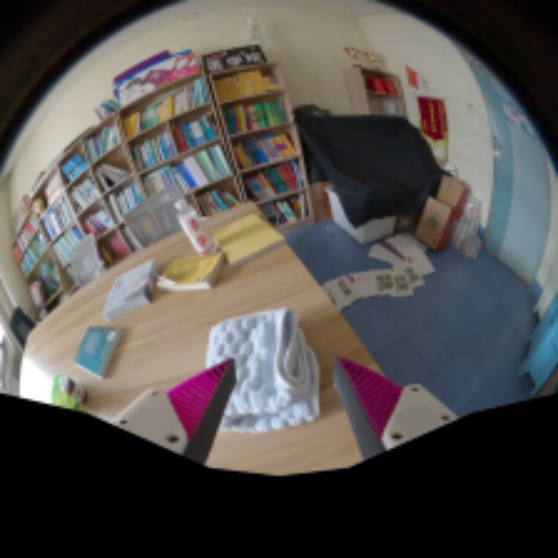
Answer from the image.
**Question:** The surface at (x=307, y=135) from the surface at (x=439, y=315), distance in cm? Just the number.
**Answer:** 164.9

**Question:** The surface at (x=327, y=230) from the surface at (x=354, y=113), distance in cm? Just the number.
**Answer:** 142.3

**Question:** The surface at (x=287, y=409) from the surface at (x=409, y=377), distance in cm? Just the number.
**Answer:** 93.0

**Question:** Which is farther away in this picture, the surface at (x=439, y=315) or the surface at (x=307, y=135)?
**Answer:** surface at (x=307, y=135)

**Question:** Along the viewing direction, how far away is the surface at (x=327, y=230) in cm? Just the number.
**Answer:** 199.6

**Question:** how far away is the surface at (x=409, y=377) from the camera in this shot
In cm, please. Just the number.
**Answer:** 86.5

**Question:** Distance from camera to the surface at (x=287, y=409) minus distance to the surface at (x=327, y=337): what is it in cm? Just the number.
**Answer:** -12.1

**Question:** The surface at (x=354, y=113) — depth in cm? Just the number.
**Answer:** 174.8

